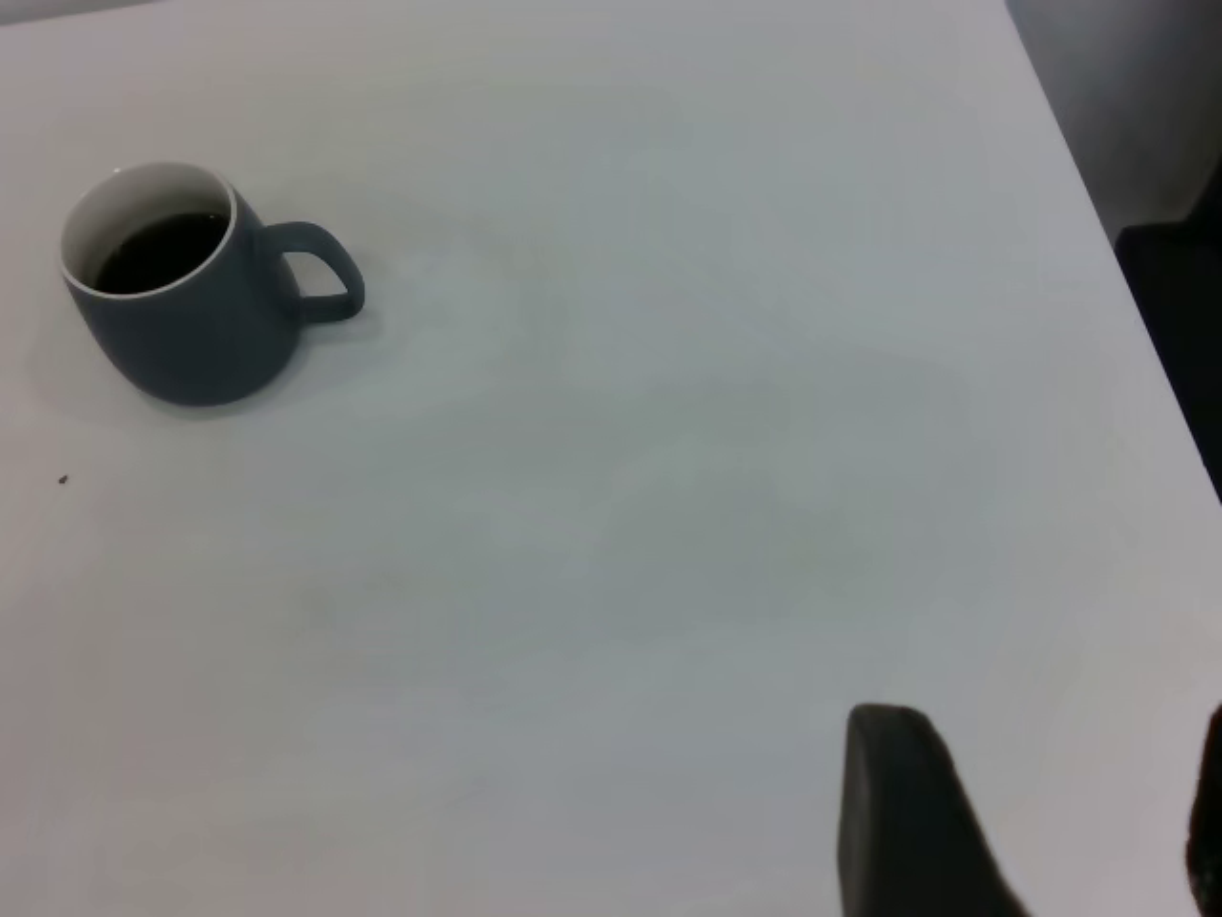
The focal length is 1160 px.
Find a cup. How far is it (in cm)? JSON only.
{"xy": [205, 339], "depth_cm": 52.4}
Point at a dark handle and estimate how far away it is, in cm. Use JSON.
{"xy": [291, 237], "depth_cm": 54.8}
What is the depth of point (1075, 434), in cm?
52.9
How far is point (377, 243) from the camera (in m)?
0.607
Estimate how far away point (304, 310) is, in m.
0.580
